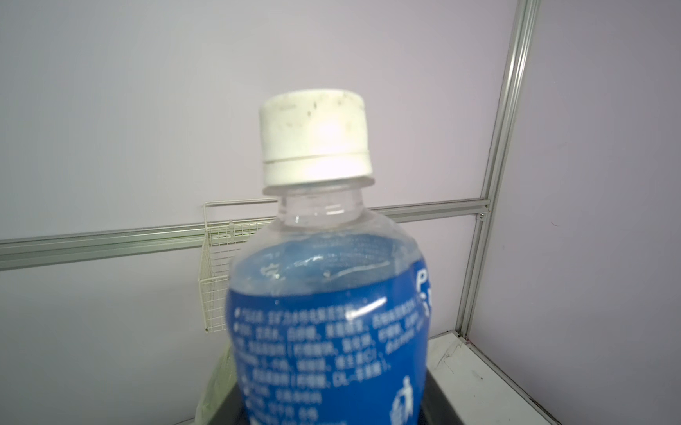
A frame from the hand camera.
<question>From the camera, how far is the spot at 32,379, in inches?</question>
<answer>16.9 in.</answer>
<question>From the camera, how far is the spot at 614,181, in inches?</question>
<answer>19.8 in.</answer>
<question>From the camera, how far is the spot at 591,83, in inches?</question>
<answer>20.4 in.</answer>
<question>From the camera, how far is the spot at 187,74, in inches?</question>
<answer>15.6 in.</answer>
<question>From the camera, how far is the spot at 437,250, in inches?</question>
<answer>28.5 in.</answer>
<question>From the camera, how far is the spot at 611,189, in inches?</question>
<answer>20.0 in.</answer>
